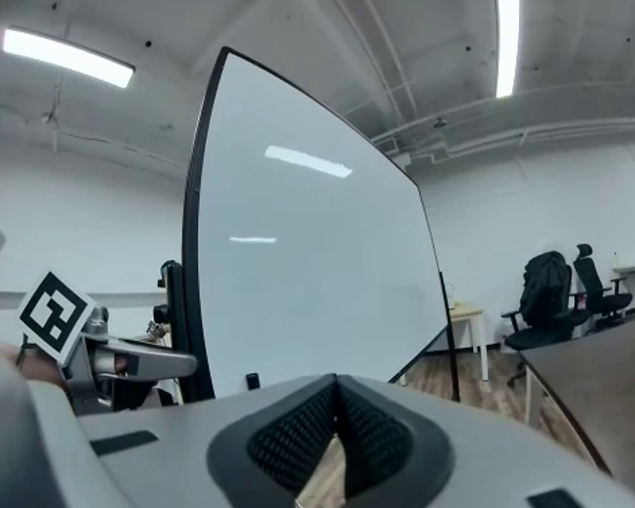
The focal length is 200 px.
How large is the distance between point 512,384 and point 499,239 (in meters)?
1.939

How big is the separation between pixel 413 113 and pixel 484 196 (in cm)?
157.5

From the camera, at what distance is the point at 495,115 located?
2.143 meters

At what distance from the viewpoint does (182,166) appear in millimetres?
2384

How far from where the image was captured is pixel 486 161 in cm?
236.7

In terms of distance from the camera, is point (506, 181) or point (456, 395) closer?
point (456, 395)

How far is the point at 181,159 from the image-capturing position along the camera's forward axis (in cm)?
237.6

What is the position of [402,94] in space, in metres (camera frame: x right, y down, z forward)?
(1.040, -2.099, 2.170)

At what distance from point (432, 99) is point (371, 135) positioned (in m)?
1.043

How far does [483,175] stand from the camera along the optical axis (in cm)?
238.7

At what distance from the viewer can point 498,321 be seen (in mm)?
2068

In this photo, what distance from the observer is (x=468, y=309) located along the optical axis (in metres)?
1.862

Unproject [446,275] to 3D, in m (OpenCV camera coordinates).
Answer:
(1.879, 0.290, 2.599)

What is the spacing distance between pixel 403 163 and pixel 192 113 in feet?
9.097

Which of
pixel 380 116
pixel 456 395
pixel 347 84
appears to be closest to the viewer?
pixel 456 395

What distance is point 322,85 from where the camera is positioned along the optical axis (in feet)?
6.741

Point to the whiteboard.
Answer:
(310, 279)
